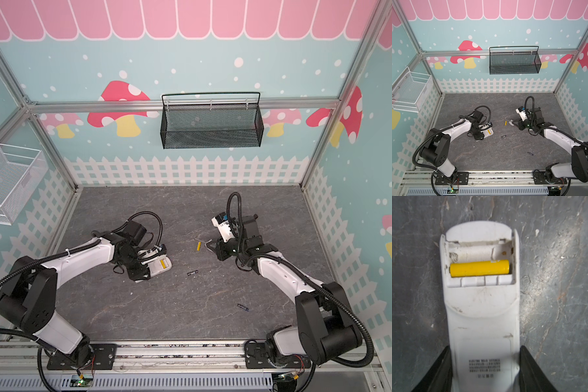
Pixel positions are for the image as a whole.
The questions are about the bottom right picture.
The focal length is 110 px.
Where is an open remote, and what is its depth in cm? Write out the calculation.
Position in the image: (483, 314)
Endpoints: (445, 306), (519, 306)
Span in pixels = 519 - 445 = 74 px
Actual span: about 5.3 cm
Depth = focal length * actual span / span in pixels = 110 * 5.3 / 74 = 7.9 cm
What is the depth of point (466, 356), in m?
0.08
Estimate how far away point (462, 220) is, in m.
0.10
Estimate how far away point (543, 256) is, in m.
0.11
